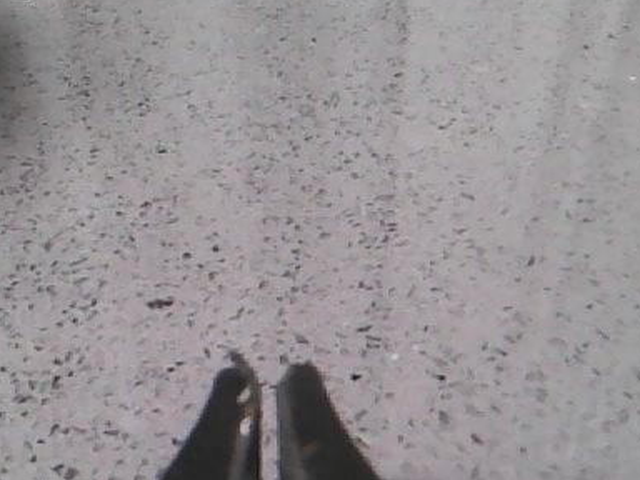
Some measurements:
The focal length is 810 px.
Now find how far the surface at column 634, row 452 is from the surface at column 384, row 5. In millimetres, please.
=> 210 millimetres
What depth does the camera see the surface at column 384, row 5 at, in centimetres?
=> 32.2 centimetres
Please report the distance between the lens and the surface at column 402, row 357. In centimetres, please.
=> 18.0 centimetres
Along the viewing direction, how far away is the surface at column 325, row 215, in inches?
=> 8.6 inches
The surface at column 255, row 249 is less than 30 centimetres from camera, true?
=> yes
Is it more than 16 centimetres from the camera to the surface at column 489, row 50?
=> yes
